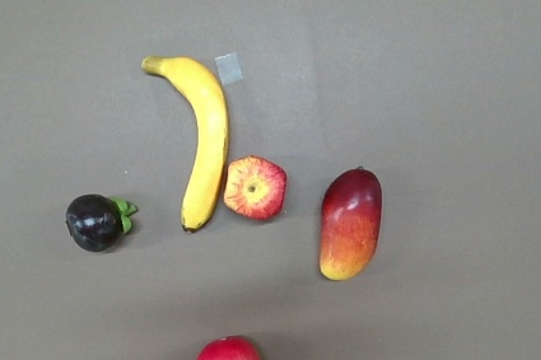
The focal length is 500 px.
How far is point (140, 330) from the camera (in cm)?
59.3
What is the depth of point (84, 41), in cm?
53.6
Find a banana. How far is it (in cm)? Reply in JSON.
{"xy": [192, 79], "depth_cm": 51.4}
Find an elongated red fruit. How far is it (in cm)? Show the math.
Position in the image: (350, 209)
Opposite edges: (347, 277), (354, 169)
Size in the image = √((354 - 347)² + (277 - 169)²) = 108 px
True size ≈ 11.5 cm
Distance = focal length · true size / size in the image = 500 · 11.5 / 108 = 53.2 cm
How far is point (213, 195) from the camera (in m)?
0.533
